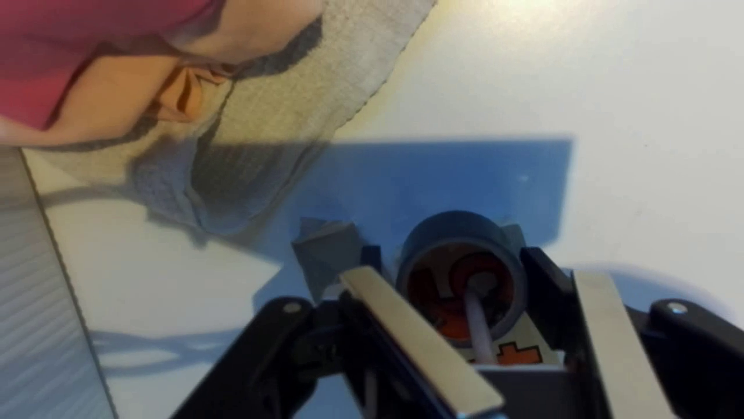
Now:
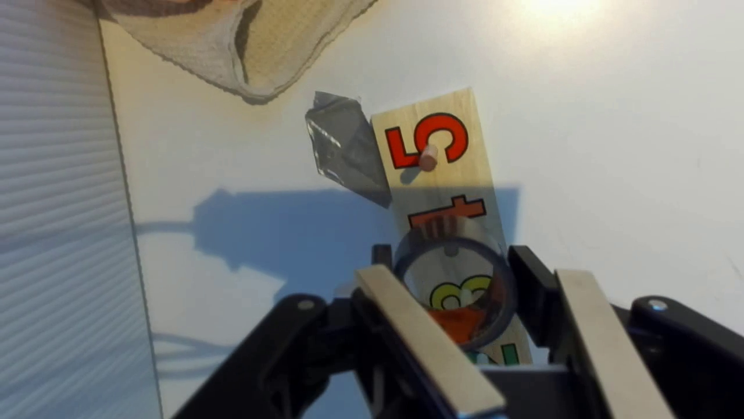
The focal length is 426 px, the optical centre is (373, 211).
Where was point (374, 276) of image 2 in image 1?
on the gripper
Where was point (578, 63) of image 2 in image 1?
[630, 162]
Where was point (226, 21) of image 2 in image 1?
[176, 157]
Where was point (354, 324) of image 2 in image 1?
on the gripper
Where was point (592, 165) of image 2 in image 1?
[656, 279]
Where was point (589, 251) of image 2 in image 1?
hidden
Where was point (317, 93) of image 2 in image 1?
[303, 219]
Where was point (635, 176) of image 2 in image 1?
[710, 288]
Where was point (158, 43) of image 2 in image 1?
[95, 182]
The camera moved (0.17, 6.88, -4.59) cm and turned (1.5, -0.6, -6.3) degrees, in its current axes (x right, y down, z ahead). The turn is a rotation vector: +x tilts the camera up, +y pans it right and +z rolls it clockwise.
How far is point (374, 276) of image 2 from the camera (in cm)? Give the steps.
Match in image 1: it moves with the camera, so can't triangulate
Depth ≈ 12.9 cm
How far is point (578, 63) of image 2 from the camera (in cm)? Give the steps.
Match in image 1: (630, 162)
Lens distortion: small
Without the rotation = (630, 162) rotated by (-1.5, 0.6, 6.3) degrees = (639, 202)
Parallax in y = 202 - 63 = 139 px
Pixels from centre = 202 - 211 = -9 px
Depth = (focal length * move down - pixels from centre * move ahead) / parallax = (426 * 6.88 - (-9) * (-4.59)) / 139 = (2930.88 - 41.31) / 139 = 2889.57 / 139 = 20.8 cm
